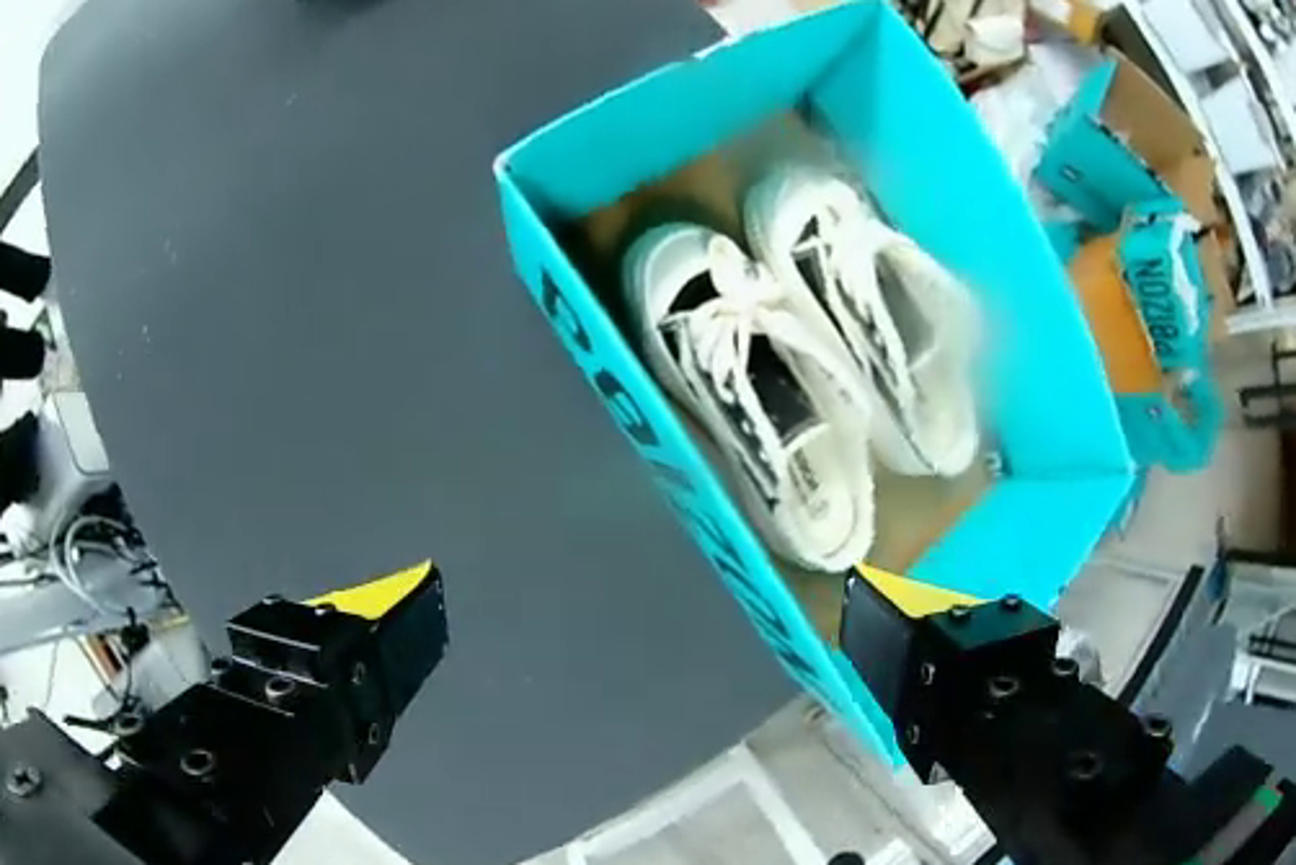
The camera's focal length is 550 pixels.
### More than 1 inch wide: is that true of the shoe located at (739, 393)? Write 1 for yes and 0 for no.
1

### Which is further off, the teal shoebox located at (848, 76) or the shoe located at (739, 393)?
Farther: the teal shoebox

